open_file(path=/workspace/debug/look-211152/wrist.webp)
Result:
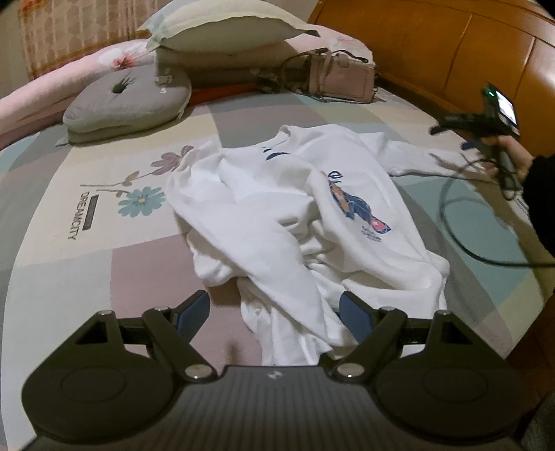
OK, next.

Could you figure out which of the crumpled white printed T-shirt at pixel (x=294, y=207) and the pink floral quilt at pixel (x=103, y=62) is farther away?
The pink floral quilt.
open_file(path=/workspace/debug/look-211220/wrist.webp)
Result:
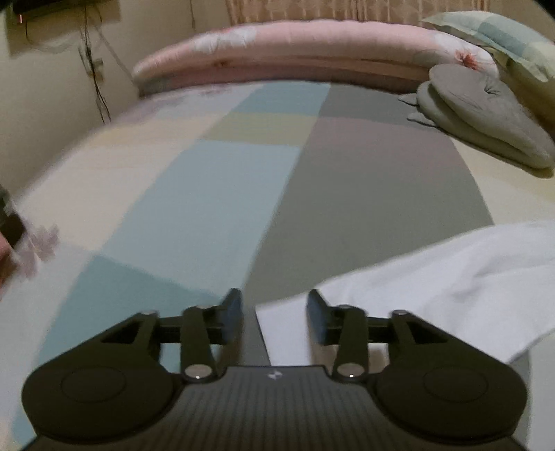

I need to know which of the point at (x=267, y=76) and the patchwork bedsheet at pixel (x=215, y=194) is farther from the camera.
The point at (x=267, y=76).
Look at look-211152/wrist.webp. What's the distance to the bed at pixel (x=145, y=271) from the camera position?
Around 24.2 cm.
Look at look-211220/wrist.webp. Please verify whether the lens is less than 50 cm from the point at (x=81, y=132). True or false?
False.
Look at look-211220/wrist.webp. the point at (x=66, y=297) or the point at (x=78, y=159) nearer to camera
The point at (x=66, y=297).
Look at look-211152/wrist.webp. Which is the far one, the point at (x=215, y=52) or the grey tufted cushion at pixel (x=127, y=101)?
The point at (x=215, y=52).
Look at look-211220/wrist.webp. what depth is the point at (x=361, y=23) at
Around 46.6 cm.
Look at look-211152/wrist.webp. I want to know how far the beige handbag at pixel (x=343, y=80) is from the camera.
Around 64.7 cm.
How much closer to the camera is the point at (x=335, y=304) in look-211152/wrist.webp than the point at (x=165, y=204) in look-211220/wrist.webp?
7.1 cm.
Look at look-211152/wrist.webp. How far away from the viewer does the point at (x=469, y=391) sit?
Around 4.1 cm.
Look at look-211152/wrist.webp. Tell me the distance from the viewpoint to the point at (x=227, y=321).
Around 21.1 cm.
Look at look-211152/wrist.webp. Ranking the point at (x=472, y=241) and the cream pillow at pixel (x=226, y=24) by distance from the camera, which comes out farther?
The cream pillow at pixel (x=226, y=24).
